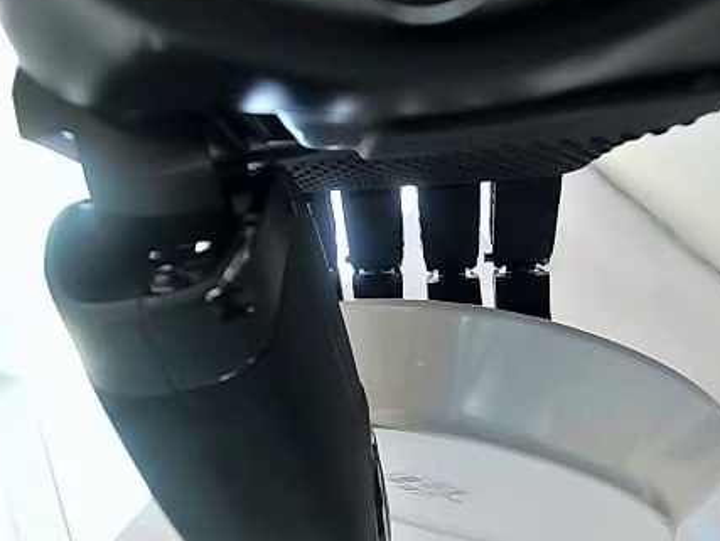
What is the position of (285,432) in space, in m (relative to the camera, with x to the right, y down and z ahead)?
(-0.009, 0.020, 0.062)

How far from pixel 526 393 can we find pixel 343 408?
0.06 metres

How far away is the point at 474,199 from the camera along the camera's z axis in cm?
13.2

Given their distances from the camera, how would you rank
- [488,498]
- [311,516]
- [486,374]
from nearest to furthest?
[311,516] → [486,374] → [488,498]

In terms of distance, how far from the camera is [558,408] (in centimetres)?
11.7

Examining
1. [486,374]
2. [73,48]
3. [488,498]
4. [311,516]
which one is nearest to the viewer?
[73,48]

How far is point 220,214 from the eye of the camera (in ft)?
0.19

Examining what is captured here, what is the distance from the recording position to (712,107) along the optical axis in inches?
2.12

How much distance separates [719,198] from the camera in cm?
47.6

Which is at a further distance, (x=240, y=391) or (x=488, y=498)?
(x=488, y=498)

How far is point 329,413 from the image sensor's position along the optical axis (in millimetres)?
66

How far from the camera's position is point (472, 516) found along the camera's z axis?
17.3 centimetres

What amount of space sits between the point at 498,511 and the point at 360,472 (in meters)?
0.11

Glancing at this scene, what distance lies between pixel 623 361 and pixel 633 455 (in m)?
0.03

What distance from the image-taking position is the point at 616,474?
0.418 ft

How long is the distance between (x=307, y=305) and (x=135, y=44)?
3.1 cm

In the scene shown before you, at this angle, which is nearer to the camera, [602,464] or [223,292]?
[223,292]

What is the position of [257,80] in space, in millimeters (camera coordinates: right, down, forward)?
(-10, -18, 50)

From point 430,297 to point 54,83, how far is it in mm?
126

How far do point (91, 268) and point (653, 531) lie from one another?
0.534 ft

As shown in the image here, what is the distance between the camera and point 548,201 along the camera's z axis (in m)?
0.13

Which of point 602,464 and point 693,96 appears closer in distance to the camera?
point 693,96

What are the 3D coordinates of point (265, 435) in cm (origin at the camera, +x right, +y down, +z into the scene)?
(-1.2, 2.1, 6.2)
